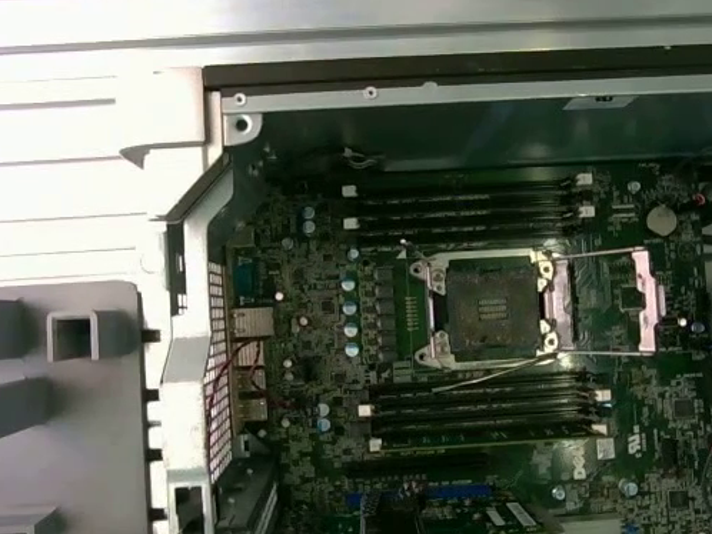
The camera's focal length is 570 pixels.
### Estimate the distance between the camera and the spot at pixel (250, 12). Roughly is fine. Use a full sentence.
From the lens, the spot at pixel (250, 12) is about 0.39 m away.

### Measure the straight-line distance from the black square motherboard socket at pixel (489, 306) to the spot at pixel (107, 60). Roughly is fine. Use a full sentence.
Measured point to point, the black square motherboard socket at pixel (489, 306) and the spot at pixel (107, 60) are 0.30 m apart.

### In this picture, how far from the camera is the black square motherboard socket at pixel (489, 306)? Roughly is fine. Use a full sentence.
In this image, the depth of the black square motherboard socket at pixel (489, 306) is roughly 0.36 m.

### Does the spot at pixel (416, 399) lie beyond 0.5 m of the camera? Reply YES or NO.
NO

